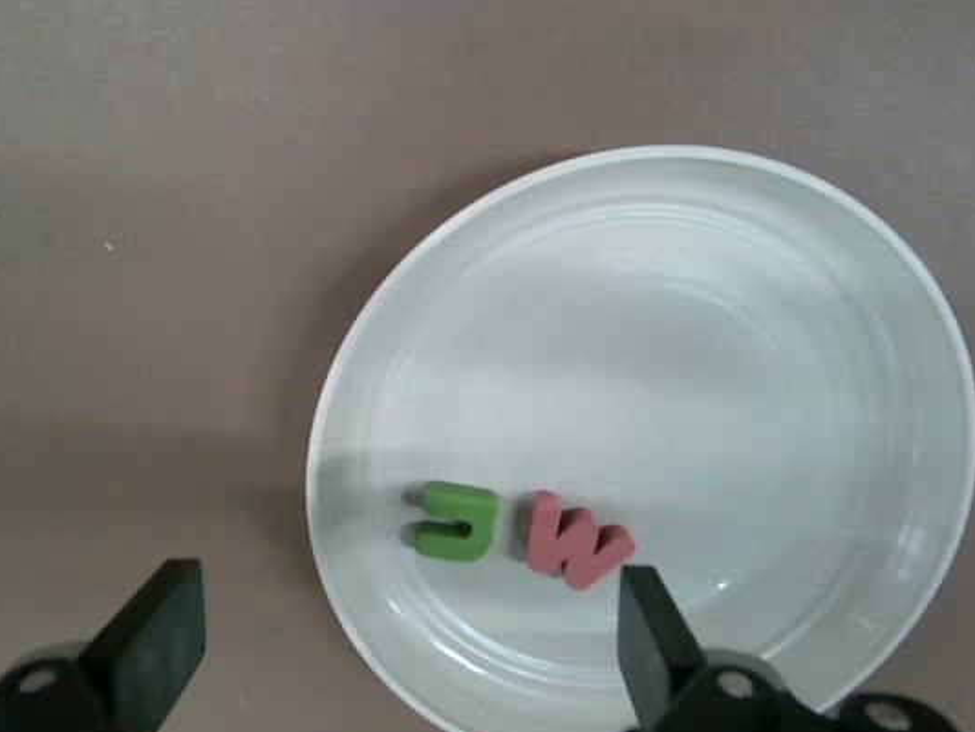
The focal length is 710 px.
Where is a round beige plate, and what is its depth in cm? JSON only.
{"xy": [750, 302], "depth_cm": 21.5}
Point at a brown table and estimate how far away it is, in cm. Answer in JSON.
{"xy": [149, 101], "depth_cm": 19.9}
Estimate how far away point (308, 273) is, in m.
0.21
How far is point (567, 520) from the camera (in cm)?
22.7
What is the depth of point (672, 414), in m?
0.22
